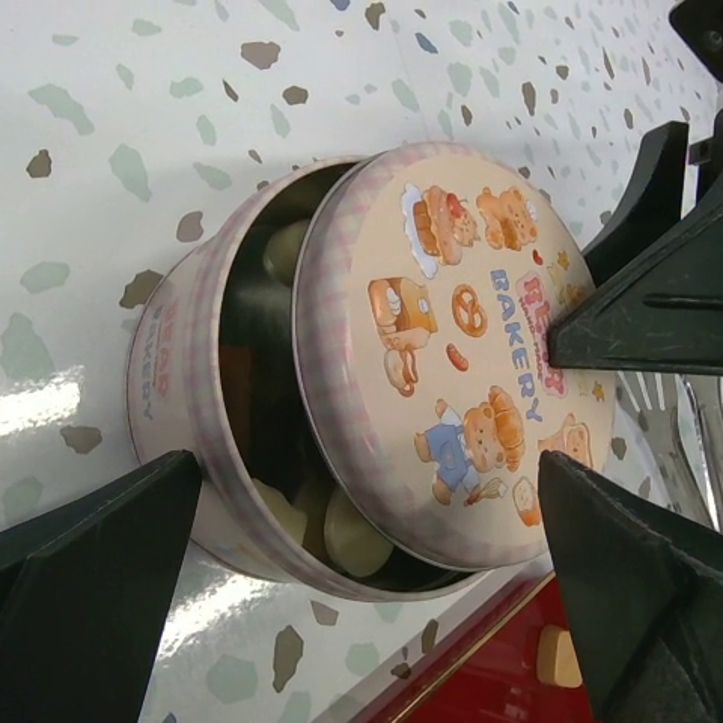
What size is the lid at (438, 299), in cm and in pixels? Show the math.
True span ≈ 12.2 cm
Opposite edges: (404, 148), (498, 565)
Span in pixels = √((498 − 404)² + (565 − 148)²) = 427 px
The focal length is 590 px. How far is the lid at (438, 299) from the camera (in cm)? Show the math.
Depth = focal length × true span / span in pixels = 590 × 12.2 / 427 = 16.9 cm
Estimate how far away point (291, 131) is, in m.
0.245
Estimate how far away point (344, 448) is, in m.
0.142
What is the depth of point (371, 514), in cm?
14.8
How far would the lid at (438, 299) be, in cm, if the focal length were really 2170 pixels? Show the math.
Depth = focal length × true span / span in pixels = 2170 × 12.2 / 427 = 62.0 cm
